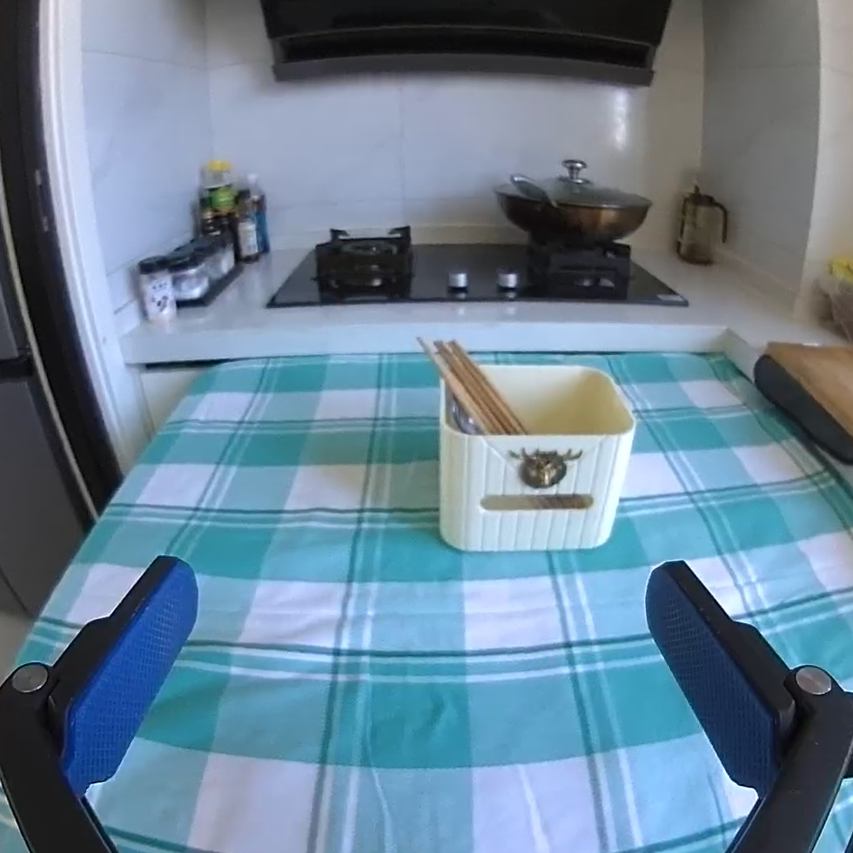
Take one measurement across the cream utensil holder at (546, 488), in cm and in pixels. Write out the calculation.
True size: about 15.2 cm
Opposite edges: (440, 458), (628, 458)
Apparent size = 628 - 440 = 188 px
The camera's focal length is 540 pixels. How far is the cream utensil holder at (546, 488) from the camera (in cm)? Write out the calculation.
Depth = focal length * true size / apparent size = 540 * 15.2 / 188 = 43.7 cm
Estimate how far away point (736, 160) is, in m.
0.981
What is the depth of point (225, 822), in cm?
24.6
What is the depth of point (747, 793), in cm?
23.7
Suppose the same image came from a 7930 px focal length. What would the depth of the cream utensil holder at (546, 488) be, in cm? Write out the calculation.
Depth = focal length * true size / apparent size = 7930 * 15.2 / 188 = 641.1 cm
